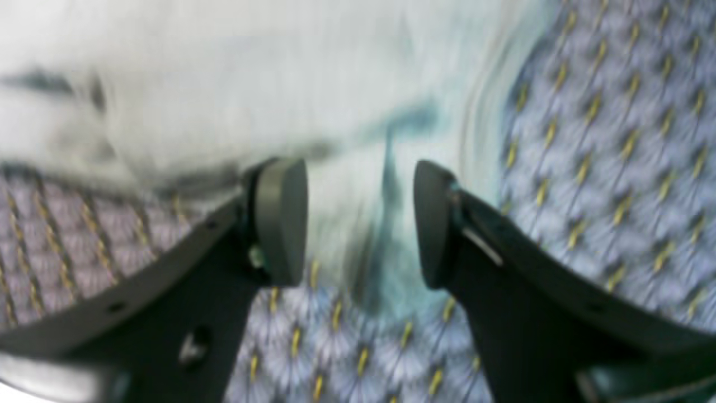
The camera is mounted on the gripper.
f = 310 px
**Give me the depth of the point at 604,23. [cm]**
Somewhere near 19.5 centimeters.

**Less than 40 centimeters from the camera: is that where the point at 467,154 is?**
yes

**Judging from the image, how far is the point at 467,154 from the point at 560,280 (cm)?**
13.4 centimeters

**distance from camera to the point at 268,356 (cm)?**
16.8 centimeters or so.

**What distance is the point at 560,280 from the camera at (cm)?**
It's 5.9 centimeters away.

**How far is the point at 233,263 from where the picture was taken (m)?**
About 0.081 meters from the camera.

